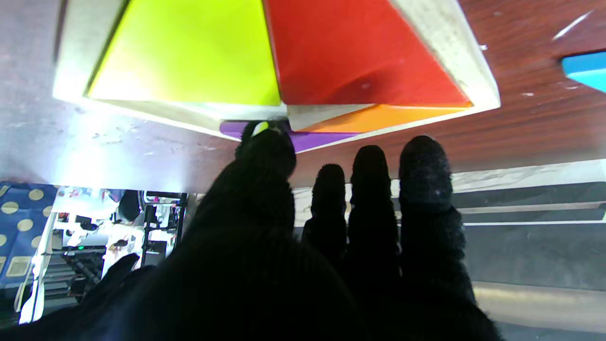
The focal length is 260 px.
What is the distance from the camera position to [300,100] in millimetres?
122

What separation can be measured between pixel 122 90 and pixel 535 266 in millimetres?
499

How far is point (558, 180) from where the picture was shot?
1.141ft

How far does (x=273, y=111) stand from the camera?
13.9 centimetres

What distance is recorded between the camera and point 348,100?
122 mm

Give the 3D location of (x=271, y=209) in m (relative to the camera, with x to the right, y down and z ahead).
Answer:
(-0.010, 0.012, 0.073)

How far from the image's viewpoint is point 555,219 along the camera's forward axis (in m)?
0.349

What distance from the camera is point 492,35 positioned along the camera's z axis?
99mm

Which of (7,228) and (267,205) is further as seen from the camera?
(7,228)

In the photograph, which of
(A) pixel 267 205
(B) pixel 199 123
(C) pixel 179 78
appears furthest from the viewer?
(B) pixel 199 123

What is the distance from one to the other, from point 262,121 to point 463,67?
9.8 centimetres

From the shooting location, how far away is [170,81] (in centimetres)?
10.7

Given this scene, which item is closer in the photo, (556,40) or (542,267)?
(556,40)

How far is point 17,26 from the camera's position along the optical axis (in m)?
0.084

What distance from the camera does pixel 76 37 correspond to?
0.274 feet

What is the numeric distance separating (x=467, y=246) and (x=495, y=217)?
6.1 cm

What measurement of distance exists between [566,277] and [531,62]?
0.378 metres

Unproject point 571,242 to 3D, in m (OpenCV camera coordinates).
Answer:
(0.352, 0.101, 0.335)

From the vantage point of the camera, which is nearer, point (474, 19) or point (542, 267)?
point (474, 19)

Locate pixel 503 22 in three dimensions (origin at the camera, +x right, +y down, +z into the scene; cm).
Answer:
(7.1, -5.2, 9.1)

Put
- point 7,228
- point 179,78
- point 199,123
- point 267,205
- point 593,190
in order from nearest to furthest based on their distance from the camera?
point 267,205, point 179,78, point 199,123, point 593,190, point 7,228
